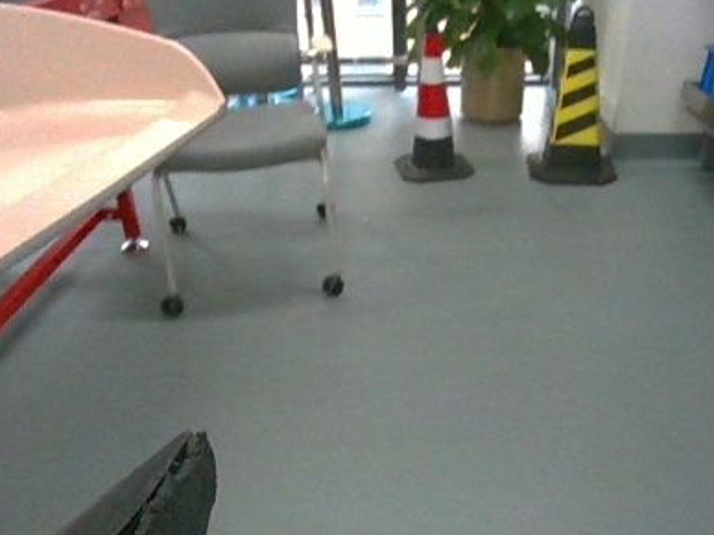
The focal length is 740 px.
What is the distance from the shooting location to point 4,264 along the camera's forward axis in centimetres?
28.7

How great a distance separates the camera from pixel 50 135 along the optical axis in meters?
0.38

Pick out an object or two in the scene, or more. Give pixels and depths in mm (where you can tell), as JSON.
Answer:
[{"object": "striped cone", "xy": [580, 95], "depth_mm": 2712}, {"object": "chair", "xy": [238, 50]}]

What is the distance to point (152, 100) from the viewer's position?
0.39 meters

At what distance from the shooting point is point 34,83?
393mm

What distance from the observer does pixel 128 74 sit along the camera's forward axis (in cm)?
38.8
